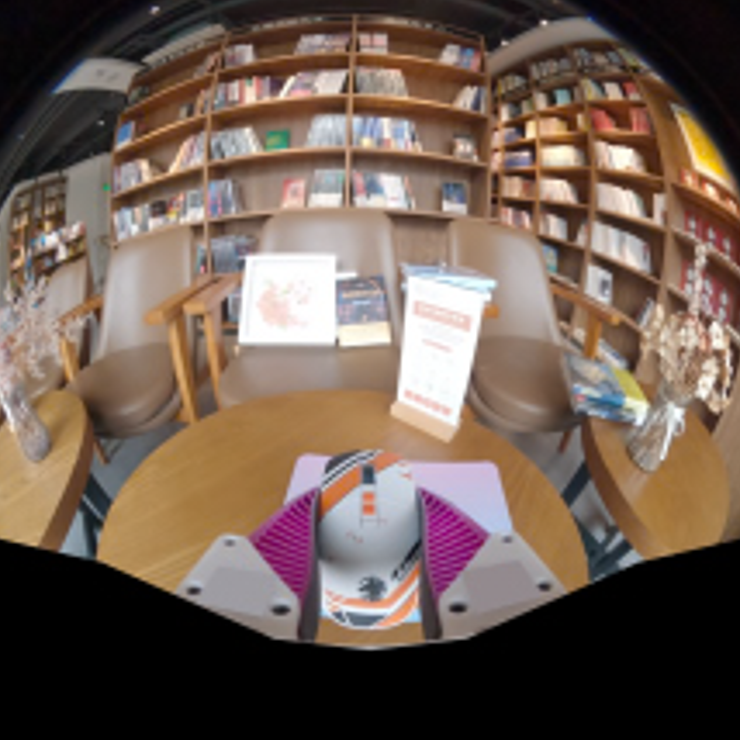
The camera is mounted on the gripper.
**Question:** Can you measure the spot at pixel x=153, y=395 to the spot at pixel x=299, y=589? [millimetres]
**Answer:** 782

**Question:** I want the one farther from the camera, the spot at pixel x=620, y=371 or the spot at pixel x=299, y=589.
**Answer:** spot at pixel x=620, y=371

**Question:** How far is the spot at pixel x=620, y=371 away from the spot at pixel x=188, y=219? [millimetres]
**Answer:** 2194

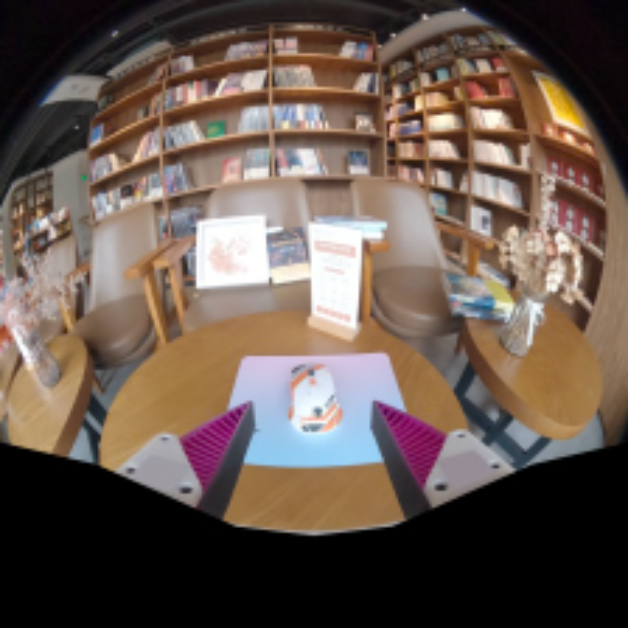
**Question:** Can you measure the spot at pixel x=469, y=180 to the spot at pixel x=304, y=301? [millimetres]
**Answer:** 2142

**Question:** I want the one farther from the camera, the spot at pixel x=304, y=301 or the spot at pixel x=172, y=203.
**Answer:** spot at pixel x=172, y=203

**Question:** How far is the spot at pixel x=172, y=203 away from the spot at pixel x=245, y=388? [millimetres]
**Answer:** 1945

